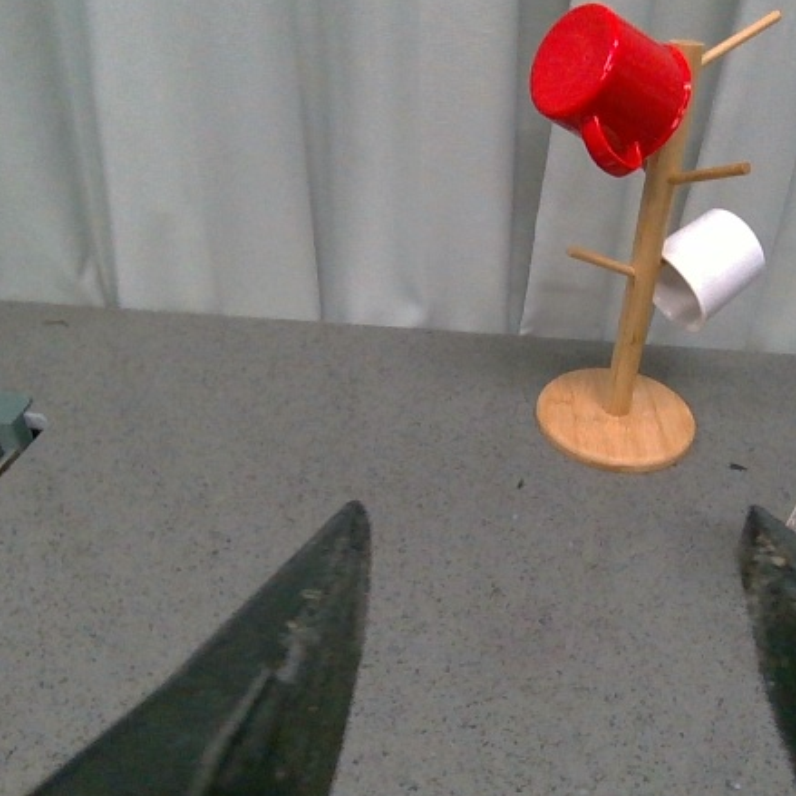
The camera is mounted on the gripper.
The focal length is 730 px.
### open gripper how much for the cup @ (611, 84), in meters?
0.066 meters

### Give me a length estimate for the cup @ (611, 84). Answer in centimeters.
9.4 centimeters

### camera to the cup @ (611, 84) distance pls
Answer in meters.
0.395 meters

